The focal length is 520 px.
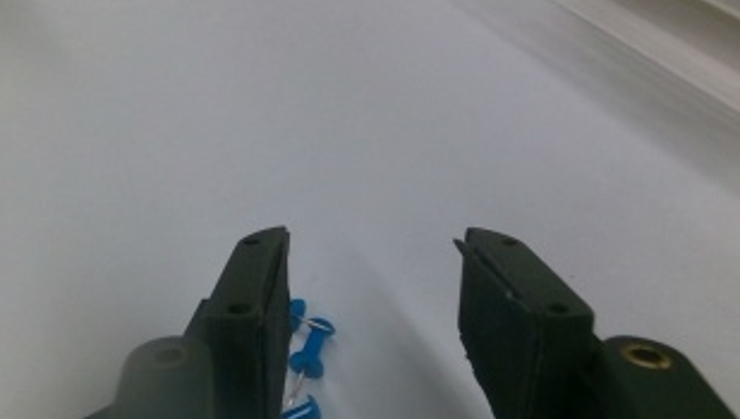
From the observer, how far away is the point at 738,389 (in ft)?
0.399

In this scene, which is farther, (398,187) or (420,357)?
(398,187)

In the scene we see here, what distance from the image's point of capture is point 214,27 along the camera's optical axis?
8.55 inches

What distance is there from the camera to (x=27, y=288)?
0.137 metres

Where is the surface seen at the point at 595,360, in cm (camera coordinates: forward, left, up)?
(6.9, -2.9, -2.0)

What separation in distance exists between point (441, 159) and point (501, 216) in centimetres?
2.8

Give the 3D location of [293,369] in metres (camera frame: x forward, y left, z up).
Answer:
(0.122, 0.018, -0.039)

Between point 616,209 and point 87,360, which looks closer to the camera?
point 87,360

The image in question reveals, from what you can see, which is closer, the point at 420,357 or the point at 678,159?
the point at 420,357

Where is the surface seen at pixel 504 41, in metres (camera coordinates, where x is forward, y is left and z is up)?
(0.210, -0.052, 0.065)

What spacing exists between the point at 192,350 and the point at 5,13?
236 millimetres

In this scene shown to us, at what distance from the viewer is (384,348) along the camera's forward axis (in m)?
0.127

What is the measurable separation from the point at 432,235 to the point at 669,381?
3.52 inches

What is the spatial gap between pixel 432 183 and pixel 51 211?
11.8 centimetres

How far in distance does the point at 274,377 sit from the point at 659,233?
12.1cm

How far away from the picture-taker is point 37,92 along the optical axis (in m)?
0.191

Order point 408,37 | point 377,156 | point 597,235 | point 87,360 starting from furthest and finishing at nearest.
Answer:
1. point 408,37
2. point 377,156
3. point 597,235
4. point 87,360

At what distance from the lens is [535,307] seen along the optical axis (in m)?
0.071

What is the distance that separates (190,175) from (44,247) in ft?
0.156

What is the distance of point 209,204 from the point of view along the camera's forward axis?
6.15 inches

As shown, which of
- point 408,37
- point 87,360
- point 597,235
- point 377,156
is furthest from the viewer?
point 408,37

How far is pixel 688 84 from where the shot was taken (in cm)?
19.3

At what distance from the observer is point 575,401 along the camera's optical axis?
0.071 metres
